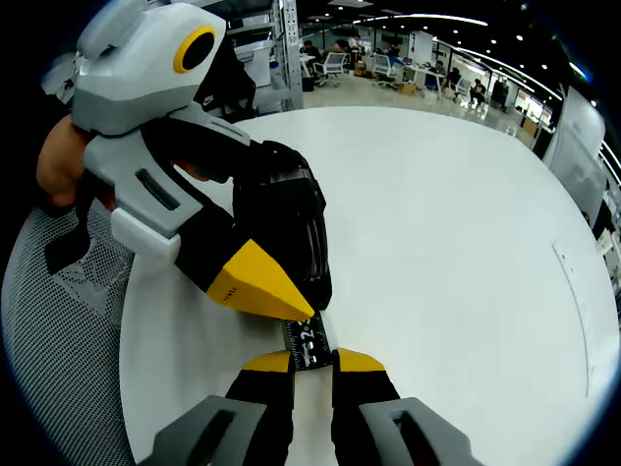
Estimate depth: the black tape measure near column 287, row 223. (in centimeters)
8.8 cm or so.
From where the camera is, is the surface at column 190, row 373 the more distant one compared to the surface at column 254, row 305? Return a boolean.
True
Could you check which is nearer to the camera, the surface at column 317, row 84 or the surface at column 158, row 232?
I'd say the surface at column 158, row 232.
